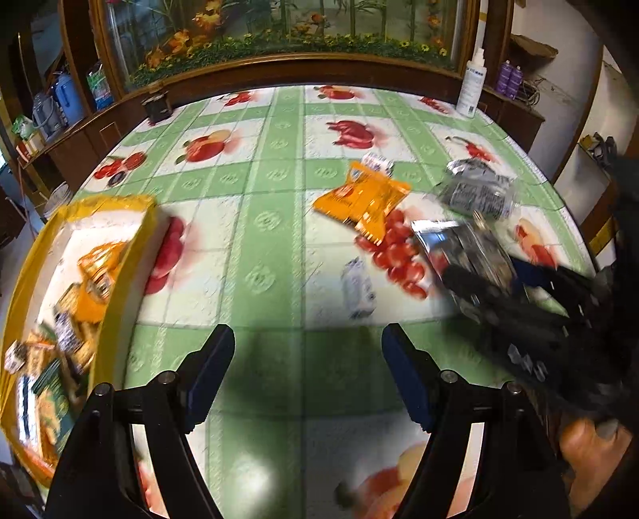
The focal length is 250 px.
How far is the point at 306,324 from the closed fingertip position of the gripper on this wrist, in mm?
30

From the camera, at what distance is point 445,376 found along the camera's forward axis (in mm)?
70

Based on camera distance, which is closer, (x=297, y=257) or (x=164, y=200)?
(x=297, y=257)

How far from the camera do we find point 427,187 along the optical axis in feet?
0.781

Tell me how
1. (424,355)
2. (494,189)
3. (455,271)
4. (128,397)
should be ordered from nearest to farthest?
(128,397), (424,355), (455,271), (494,189)

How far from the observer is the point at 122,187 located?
26.1cm

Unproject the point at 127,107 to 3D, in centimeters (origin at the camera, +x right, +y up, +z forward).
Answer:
(-93.7, 80.5, 83.4)

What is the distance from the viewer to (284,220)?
0.692ft

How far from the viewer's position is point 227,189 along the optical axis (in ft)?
0.782

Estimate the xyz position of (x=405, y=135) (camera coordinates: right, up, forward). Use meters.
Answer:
(0.142, 0.185, 0.304)

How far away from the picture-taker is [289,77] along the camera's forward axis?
0.882 m

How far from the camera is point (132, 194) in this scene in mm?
250

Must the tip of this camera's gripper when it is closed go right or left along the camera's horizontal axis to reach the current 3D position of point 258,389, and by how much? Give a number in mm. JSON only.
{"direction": "left", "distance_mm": 30}

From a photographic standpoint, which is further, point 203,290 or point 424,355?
point 203,290

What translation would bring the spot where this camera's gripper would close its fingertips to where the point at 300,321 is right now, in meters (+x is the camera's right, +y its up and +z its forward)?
(-0.004, -0.005, 0.031)

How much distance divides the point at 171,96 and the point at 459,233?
1.303 m

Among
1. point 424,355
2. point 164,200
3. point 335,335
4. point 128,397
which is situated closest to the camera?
point 128,397

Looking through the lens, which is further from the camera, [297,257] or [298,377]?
[297,257]

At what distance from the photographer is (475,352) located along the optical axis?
5.50 inches

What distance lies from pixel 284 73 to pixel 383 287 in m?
1.114

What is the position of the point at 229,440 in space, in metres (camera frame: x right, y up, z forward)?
(-0.048, -0.109, 0.116)

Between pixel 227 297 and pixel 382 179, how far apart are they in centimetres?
17.1

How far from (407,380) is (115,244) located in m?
0.249

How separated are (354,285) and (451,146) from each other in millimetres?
296

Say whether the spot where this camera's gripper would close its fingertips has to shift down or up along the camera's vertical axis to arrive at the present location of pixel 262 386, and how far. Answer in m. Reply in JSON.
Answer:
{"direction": "down", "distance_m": 0.042}

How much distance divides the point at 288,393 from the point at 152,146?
412 millimetres

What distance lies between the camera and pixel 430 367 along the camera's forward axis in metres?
0.077
